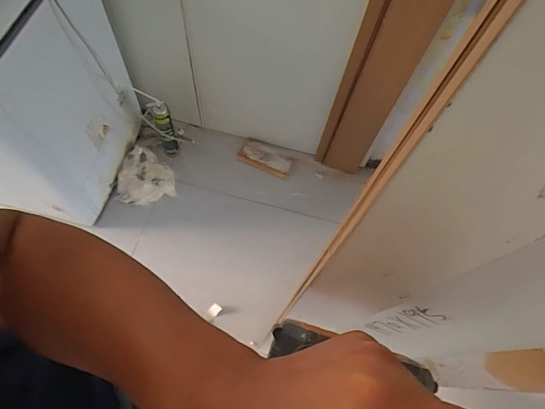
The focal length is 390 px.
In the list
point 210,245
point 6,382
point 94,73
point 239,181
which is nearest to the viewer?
point 6,382

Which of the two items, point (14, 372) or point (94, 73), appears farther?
point (94, 73)

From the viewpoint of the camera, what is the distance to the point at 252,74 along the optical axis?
156.0cm

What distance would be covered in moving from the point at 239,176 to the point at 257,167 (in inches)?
3.63

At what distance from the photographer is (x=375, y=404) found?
141 mm

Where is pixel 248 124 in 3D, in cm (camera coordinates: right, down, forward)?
(-11.9, -39.7, 190.8)

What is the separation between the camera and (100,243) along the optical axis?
0.298 metres

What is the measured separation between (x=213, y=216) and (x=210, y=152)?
0.314m

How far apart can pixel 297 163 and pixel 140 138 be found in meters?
0.734

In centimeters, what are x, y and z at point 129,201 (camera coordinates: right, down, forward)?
(-59.3, -1.2, 161.4)

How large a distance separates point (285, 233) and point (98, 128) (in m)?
0.790

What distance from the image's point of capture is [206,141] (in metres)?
1.783

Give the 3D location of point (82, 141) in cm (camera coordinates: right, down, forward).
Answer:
(-66.2, -22.0, 135.3)

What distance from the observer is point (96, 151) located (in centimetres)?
143.8

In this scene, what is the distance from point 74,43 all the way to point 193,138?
0.695 meters

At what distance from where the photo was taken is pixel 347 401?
144mm

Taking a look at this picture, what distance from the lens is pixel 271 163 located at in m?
1.738

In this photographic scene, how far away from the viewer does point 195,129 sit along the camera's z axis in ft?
5.997

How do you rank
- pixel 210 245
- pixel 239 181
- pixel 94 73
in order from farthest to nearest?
pixel 239 181 → pixel 210 245 → pixel 94 73

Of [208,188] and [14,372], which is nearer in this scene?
[14,372]

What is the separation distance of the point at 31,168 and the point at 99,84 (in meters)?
0.370

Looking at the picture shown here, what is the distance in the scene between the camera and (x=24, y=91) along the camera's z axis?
3.345 feet
